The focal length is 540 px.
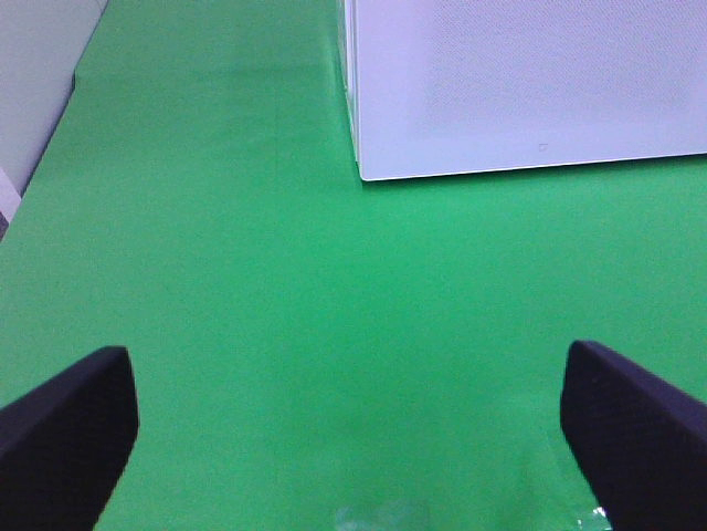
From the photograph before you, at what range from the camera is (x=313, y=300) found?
458mm

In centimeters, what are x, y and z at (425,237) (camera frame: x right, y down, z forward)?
(6.9, -0.4, 50.1)

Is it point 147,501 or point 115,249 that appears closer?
point 147,501

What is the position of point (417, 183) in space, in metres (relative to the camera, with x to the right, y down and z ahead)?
(0.066, -0.059, 0.550)

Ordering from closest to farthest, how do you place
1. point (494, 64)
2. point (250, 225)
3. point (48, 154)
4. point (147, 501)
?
1. point (147, 501)
2. point (494, 64)
3. point (250, 225)
4. point (48, 154)

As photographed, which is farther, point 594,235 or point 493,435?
point 594,235

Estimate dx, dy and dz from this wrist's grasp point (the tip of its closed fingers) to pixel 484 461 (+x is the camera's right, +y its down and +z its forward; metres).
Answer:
(0.088, 0.115, 0.244)

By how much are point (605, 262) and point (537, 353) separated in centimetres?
11.8

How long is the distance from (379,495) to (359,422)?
0.05 metres

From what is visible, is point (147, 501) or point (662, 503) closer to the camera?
point (662, 503)

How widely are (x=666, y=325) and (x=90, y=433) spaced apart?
44.4 cm

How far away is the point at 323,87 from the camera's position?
0.67 meters

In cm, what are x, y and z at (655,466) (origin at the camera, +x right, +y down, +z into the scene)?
(5.0, 3.7, 9.0)

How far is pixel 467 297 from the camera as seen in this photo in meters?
0.46

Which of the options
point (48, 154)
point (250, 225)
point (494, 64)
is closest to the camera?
point (494, 64)

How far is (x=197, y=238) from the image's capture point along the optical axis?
0.51m

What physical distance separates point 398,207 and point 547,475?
0.26m

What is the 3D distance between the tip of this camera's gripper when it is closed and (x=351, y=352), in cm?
30.8

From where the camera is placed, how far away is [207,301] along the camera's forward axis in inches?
18.16

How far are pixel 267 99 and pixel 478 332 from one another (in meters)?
0.39

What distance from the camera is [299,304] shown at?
17.93 inches

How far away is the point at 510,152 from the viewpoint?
1.743 ft

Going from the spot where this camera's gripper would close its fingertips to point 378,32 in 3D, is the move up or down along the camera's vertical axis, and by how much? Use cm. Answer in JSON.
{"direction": "up", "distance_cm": 19.2}

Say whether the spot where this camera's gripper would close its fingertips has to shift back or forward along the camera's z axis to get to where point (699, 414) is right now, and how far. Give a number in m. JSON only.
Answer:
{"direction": "back", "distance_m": 0.032}

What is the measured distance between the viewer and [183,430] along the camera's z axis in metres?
0.39

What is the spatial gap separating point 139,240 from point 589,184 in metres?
0.44

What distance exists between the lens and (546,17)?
436mm
